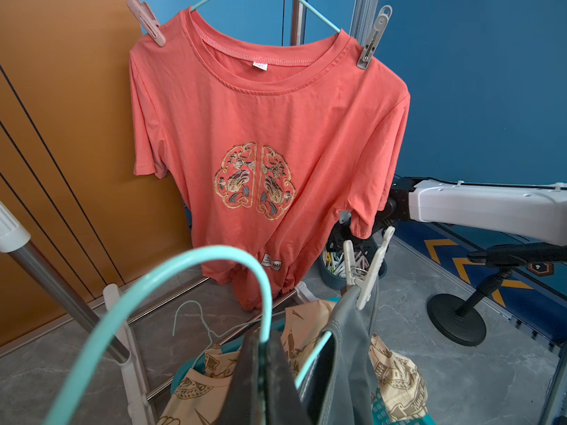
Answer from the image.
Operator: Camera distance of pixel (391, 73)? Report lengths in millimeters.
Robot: 293 millimeters.
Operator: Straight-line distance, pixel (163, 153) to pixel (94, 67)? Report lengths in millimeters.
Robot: 163 millimeters.
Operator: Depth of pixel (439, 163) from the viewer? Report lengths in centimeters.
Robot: 68.8 centimeters.
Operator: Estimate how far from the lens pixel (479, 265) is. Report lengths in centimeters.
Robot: 71.0 centimeters.
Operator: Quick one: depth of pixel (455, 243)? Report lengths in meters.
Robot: 0.735 meters.
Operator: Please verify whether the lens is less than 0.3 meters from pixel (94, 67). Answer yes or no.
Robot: No.
